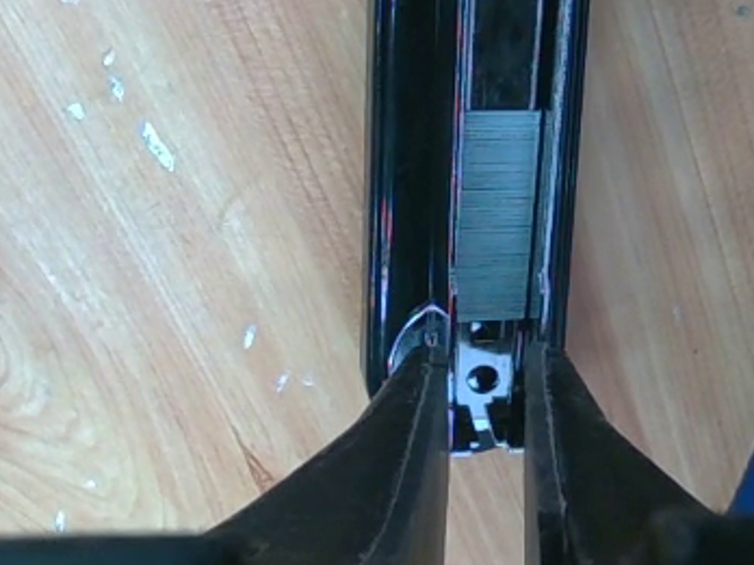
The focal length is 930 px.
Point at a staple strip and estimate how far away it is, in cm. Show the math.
Location: (503, 217)
Endpoints: (486, 321), (502, 111)
Size in the image = sqrt((502 - 486)^2 + (321 - 111)^2) = 211 px
True size ≈ 3.3 cm
Distance from the camera = focal length * true size / size in the image = 930 * 3.3 / 211 = 14.5 cm
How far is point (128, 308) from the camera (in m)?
0.163
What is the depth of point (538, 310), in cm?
14.9
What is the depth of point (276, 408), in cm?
17.5
